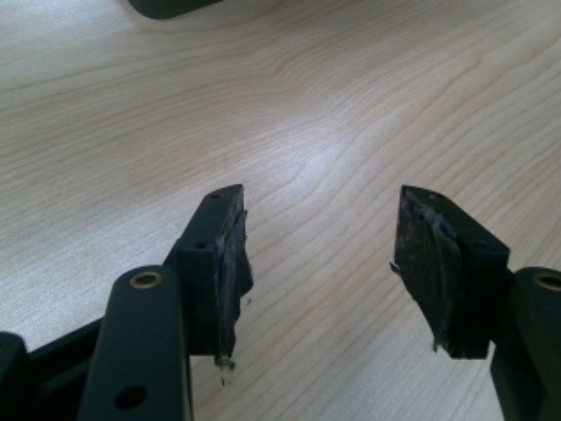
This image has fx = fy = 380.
the spot at pixel <218, 23> depth from viewpoint - 0.190 m
distance camera to the spot at pixel <106, 139> - 0.151 m
dist the spot at pixel <106, 139> to the spot at pixel <339, 218> - 0.102 m
the spot at pixel <251, 58>/the spot at pixel <79, 76> farther from lens - the spot at pixel <251, 58>
